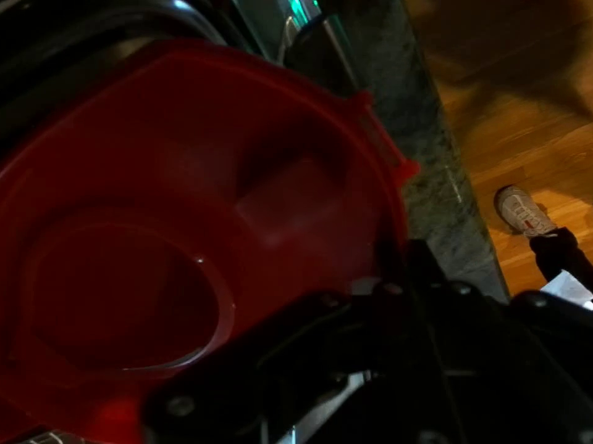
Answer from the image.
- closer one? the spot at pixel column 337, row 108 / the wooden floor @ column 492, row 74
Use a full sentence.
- Depth-wise, of the spot at pixel column 337, row 108 and the wooden floor @ column 492, row 74, the nearer is the spot at pixel column 337, row 108.
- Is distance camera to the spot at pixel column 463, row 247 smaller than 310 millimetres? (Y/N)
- N
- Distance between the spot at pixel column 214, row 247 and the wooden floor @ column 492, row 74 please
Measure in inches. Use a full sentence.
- The Euclidean distance from the spot at pixel column 214, row 247 to the wooden floor @ column 492, row 74 measures 48.7 inches.
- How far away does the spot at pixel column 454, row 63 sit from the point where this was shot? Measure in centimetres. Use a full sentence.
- Seen from the camera, the spot at pixel column 454, row 63 lies at a depth of 118.6 centimetres.
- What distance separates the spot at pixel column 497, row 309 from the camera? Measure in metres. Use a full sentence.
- The spot at pixel column 497, row 309 sits 0.116 metres from the camera.
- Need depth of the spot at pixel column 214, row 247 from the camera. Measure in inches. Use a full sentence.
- Along the camera's viewing axis, the spot at pixel column 214, row 247 is 7.1 inches out.
